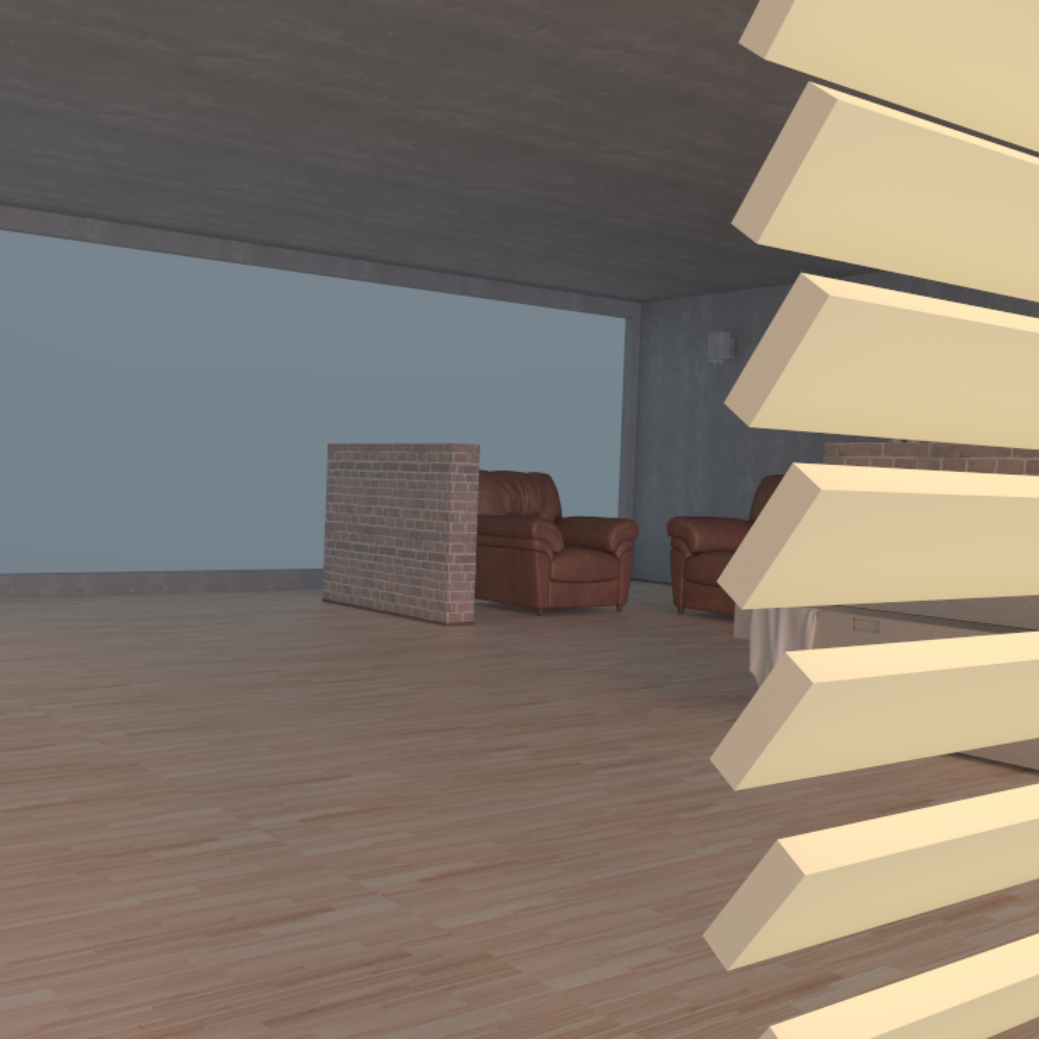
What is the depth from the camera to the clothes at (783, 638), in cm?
440.1
